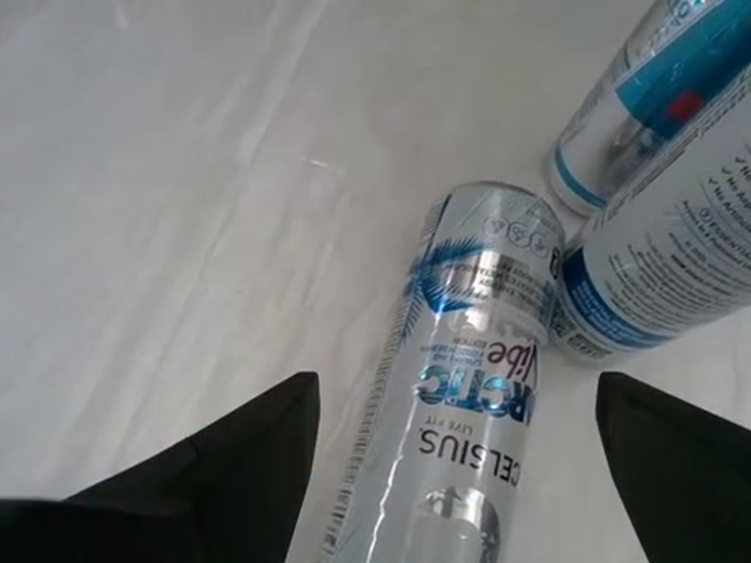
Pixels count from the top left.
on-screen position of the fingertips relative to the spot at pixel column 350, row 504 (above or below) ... Above.
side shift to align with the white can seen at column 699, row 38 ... Right: 0.092m.
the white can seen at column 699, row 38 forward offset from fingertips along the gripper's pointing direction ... 0.108m.
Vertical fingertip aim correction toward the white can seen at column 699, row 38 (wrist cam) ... Up.
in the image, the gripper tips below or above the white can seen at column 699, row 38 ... Below.
